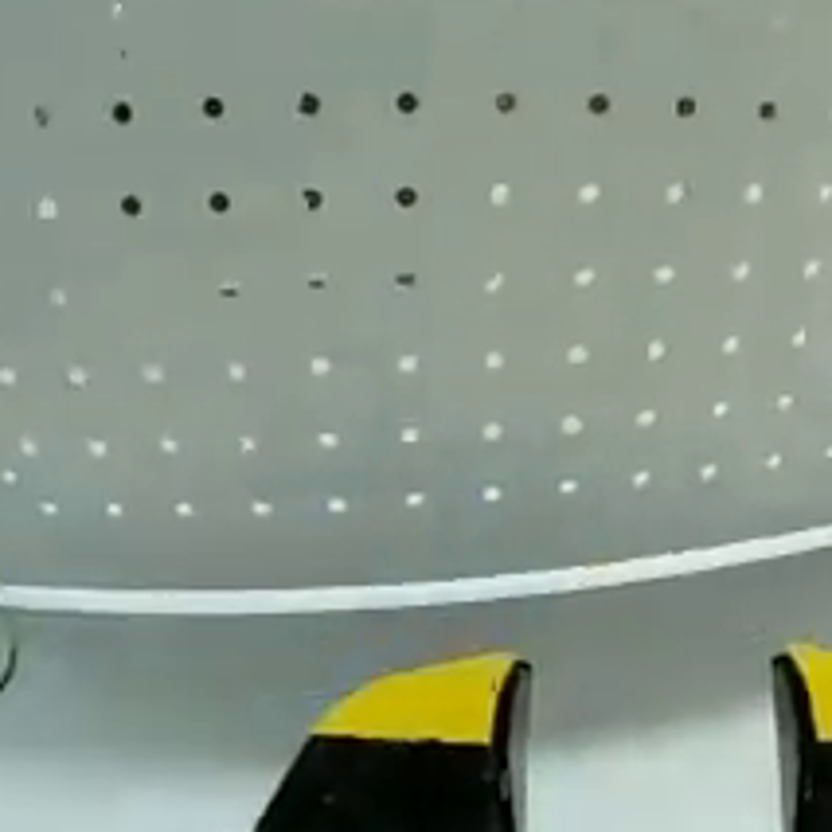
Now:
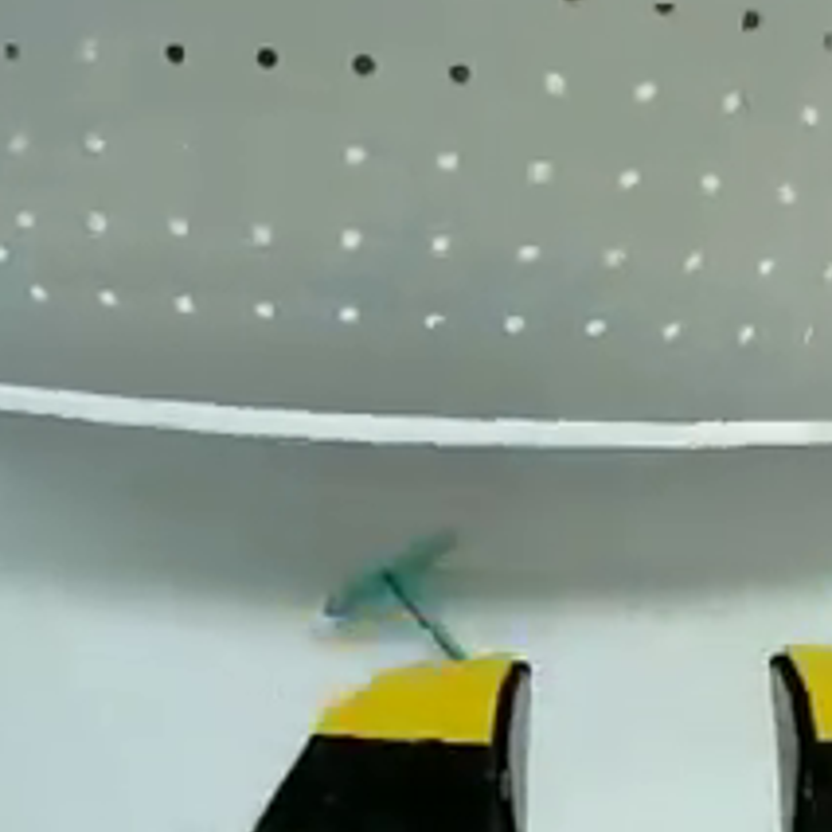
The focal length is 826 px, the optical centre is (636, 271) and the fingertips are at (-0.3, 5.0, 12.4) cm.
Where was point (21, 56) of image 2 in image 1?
out of view
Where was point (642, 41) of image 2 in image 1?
[582, 155]
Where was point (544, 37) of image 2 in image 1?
[485, 167]
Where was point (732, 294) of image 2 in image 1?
[702, 375]
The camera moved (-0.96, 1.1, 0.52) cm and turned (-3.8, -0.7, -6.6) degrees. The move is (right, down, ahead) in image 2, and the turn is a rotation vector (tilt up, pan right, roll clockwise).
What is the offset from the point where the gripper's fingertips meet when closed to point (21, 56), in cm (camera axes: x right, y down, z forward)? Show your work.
Same point in image 1: out of view, so can't triangulate
Estimated depth: about 17.3 cm
Right of the camera: about -16.7 cm
Down from the camera: about -5.8 cm
Offset = (right, down, depth) - fingertips = (-16.7, -5.8, 17.3) - (-0.3, 5.0, 12.4) = (-16.4, -10.8, 4.9) cm
Is that point where the fingertips would close? no
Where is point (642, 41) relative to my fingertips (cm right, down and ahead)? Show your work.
Same point in image 1: (582, 155)
Lens distortion: too large to triangulate
Estimated depth: about 21.8 cm
Right of the camera: about 0.2 cm
Down from the camera: about -6.3 cm
Offset = (right, down, depth) - fingertips = (0.2, -6.3, 21.8) - (-0.3, 5.0, 12.4) = (0.5, -11.3, 9.4) cm
Is that point where the fingertips would close? no
